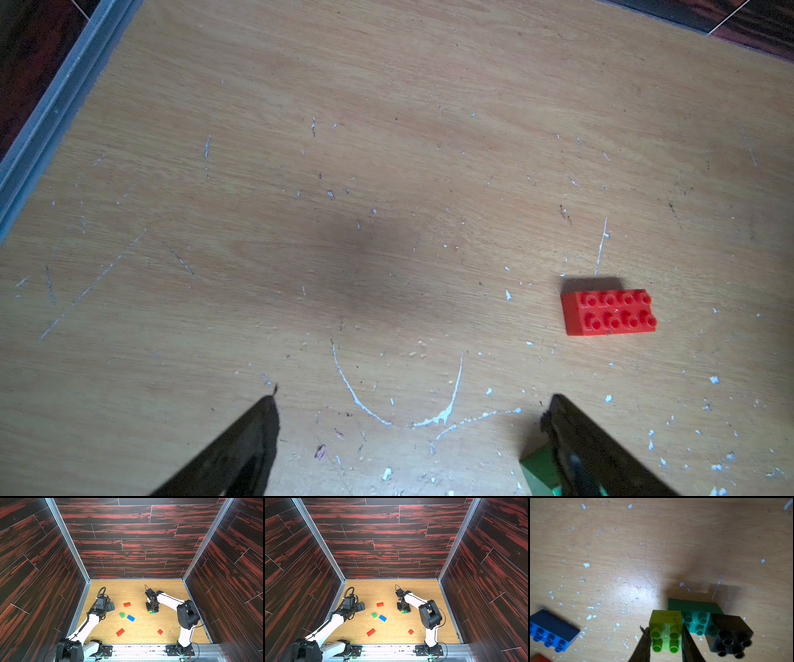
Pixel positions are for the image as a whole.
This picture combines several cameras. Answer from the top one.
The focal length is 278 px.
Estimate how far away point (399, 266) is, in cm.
22.4
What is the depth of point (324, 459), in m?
0.19
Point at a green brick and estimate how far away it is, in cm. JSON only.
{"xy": [536, 467], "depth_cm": 19.1}
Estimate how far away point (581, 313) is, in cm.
21.9
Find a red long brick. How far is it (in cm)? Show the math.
Pixel: (608, 311)
Opposite edges: (564, 315), (651, 309)
Size in the image = sqrt((651 - 564)**2 + (315 - 309)**2) = 87 px
True size ~ 6.9 cm
Depth = focal length * true size / size in the image = 278 * 6.9 / 87 = 22.0 cm
